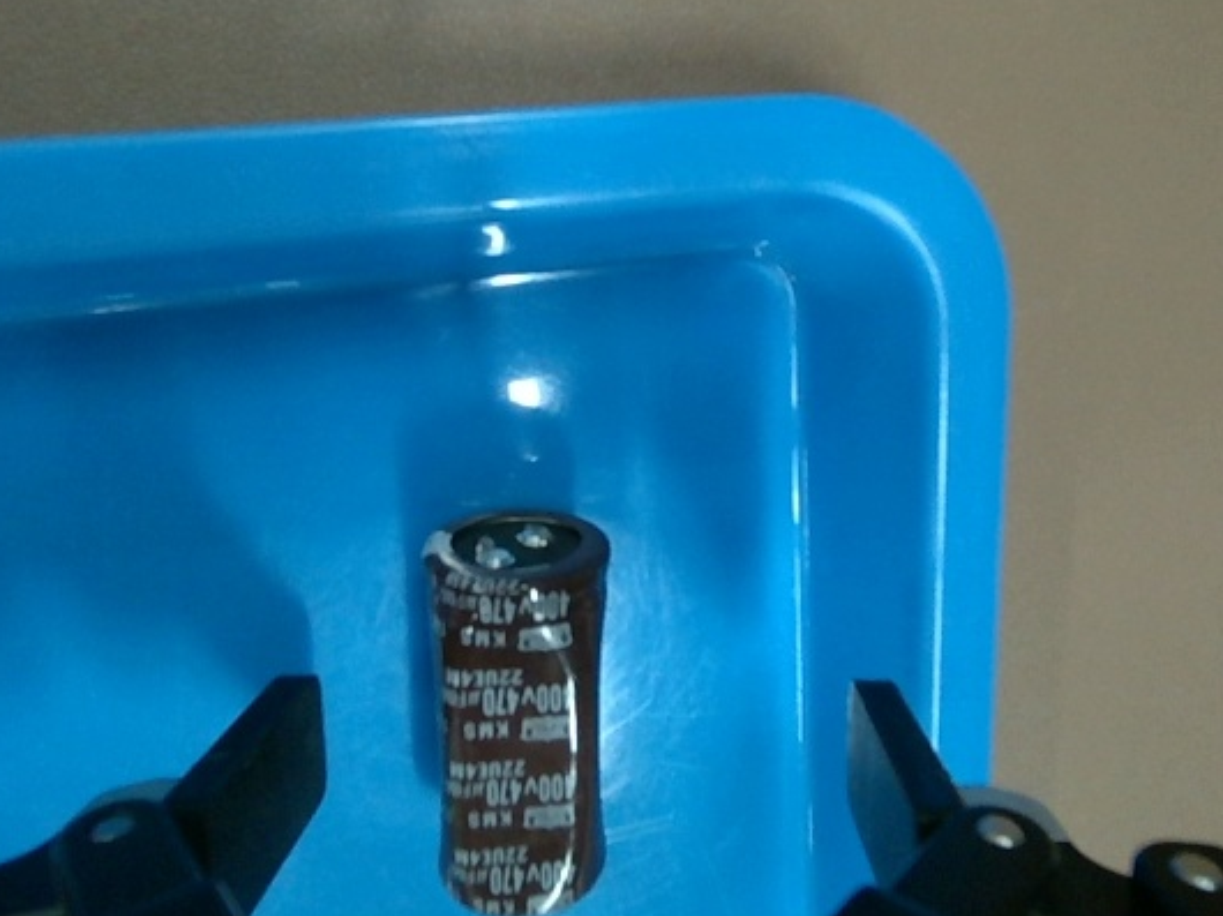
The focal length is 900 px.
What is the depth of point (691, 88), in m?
0.152
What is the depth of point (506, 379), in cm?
15.3
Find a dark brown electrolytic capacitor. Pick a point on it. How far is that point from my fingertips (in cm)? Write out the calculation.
Where the fingertips would meet: at (585, 731), depth ~ 16.4 cm
Dark brown electrolytic capacitor: at (513, 707), depth ~ 13.6 cm
Ahead = object depth - fingertip depth = 13.6 - 16.4 = -2.8 cm
Right of the fingertips ~ -0.9 cm
Down from the fingertips ~ -1.4 cm
Straight-line distance = sqrt(ahead**2 + right**2 + down**2) = sqrt((-2.8)**2 + (-0.9)**2 + (-1.4)**2) = 3.3 cm
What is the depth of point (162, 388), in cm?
13.8
